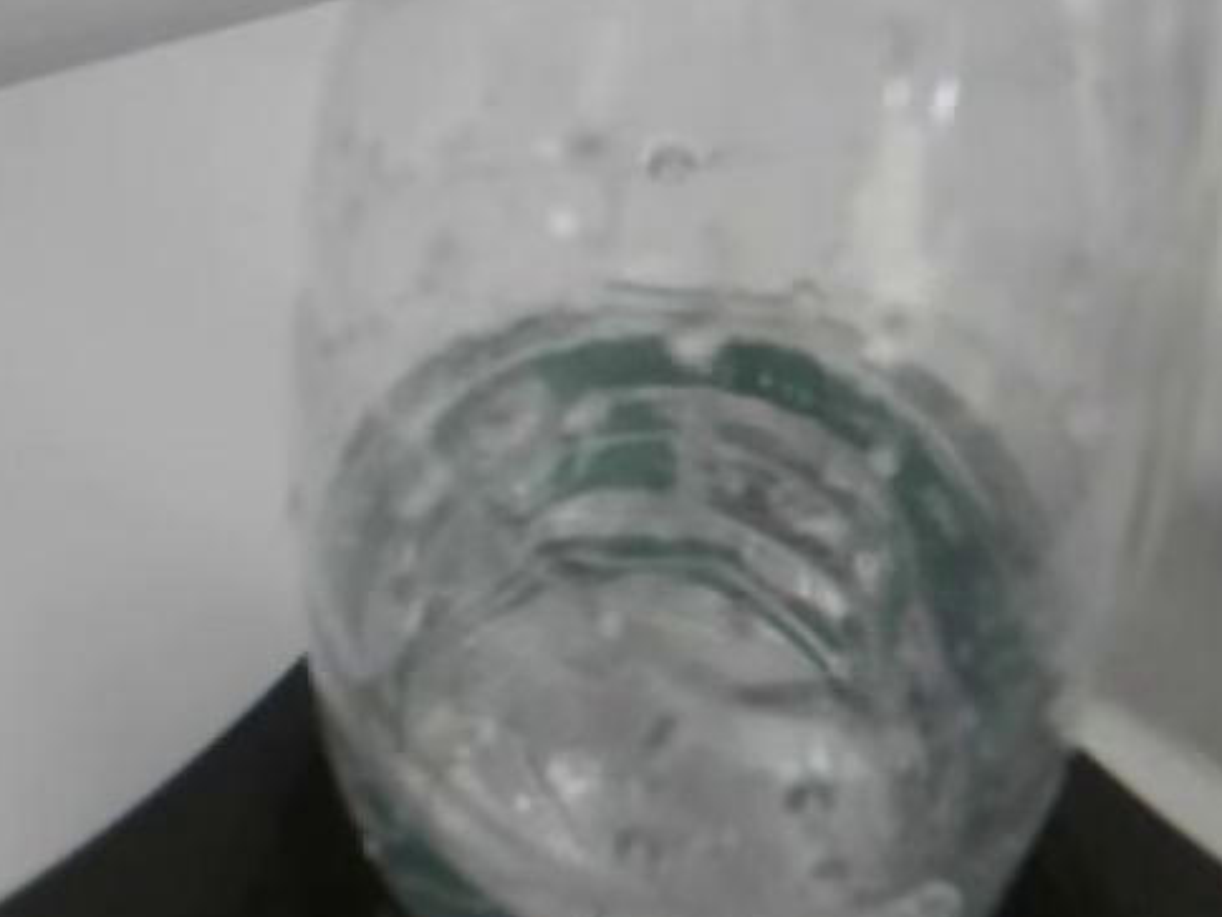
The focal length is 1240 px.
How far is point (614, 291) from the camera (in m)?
0.287
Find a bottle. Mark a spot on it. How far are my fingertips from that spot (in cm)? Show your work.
Where the fingertips would meet: pixel (654, 674), depth ≈ 12.0 cm
Bottle: pixel (763, 200), depth ≈ 32.8 cm
Forward = object depth − fingertip depth = 32.8 − 12.0 = 20.8 cm
Right of the fingertips ≈ 3.3 cm
Down from the fingertips ≈ -7.1 cm
Total distance = √(forward² + right² + down²) = √(20.8² + 3.3² + (-7.1)²) = 22.2 cm
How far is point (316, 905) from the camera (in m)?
0.091
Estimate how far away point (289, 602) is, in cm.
20.6
